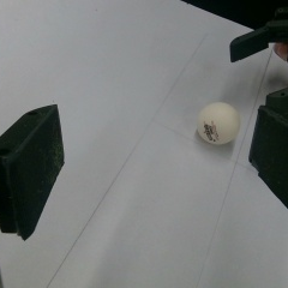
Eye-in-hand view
[INFO] the ball located at column 218, row 122 width (real) (meters): 0.04
[INFO] camera-to-ball located at column 218, row 122 distance (meters): 0.23
